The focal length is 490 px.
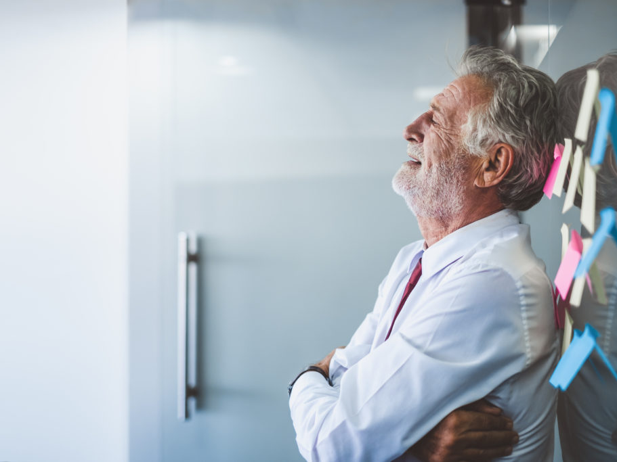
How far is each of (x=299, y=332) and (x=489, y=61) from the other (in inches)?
34.7

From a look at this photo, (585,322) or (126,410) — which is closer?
(585,322)

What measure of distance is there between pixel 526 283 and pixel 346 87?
32.6 inches

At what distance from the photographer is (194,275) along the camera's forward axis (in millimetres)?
1445

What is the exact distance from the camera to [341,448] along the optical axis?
78 centimetres

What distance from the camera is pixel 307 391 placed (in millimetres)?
949

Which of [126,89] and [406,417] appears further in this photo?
[126,89]

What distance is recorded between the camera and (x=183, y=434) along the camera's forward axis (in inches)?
58.3

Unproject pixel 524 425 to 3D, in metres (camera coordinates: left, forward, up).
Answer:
(-0.37, 0.82, -0.33)

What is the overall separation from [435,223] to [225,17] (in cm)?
90

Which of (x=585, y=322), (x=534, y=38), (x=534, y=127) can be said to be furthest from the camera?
(x=534, y=38)

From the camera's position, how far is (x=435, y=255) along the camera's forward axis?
959mm

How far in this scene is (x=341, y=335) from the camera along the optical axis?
4.70 ft

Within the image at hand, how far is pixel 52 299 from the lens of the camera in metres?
1.52

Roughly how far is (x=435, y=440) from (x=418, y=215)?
48 cm

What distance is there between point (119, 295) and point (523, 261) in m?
1.17

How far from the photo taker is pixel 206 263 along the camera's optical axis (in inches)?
57.7

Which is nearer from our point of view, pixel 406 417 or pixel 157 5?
pixel 406 417

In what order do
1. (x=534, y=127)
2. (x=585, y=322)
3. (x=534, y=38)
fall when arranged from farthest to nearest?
(x=534, y=38) > (x=534, y=127) > (x=585, y=322)

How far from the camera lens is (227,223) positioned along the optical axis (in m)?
1.45

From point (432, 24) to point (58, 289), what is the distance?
1.37m

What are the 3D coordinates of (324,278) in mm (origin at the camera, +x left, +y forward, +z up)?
(-48, 1424, -139)

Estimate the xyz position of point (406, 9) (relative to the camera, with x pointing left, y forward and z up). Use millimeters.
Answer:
(-282, 1392, 637)
